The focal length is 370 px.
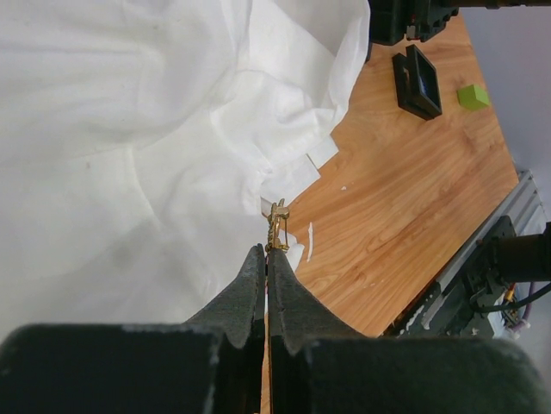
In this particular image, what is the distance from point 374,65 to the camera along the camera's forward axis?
430 mm

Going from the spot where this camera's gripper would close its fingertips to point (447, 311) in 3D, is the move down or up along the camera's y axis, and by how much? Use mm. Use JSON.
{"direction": "down", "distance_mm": 102}

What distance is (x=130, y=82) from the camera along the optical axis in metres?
0.192

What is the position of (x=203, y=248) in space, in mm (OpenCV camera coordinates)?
(-38, 22, 194)

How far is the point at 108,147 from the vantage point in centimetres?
19.5

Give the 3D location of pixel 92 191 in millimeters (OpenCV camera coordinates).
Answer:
(-90, -8, 181)

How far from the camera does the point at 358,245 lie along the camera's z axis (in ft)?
1.141

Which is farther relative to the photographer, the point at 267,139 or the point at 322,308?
the point at 267,139

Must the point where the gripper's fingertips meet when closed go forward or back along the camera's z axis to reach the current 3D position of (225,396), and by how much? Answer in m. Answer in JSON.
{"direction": "back", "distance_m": 0.111}

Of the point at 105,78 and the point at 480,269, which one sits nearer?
the point at 105,78

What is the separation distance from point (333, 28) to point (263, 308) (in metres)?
0.265

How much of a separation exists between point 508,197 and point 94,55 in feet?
2.167

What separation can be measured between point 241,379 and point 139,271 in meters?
0.136

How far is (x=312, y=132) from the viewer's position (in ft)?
0.907

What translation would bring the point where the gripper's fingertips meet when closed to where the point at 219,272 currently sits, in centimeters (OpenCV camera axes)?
(-2.6, 1.5, 4.0)

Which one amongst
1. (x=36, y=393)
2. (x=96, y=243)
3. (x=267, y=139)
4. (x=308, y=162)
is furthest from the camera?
(x=308, y=162)

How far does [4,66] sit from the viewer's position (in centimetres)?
16.3

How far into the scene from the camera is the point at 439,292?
1.390 ft

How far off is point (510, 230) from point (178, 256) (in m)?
0.565

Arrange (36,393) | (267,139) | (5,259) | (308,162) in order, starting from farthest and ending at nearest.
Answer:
(308,162) → (267,139) → (5,259) → (36,393)

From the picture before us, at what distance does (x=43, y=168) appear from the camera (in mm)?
171

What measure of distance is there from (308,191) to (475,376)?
288 mm

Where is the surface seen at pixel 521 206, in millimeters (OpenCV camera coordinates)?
(437, -1, 662)

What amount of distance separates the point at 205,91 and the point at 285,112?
7.4cm

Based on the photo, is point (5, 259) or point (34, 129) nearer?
point (5, 259)

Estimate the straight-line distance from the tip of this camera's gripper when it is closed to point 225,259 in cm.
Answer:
5.4

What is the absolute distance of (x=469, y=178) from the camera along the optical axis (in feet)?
1.760
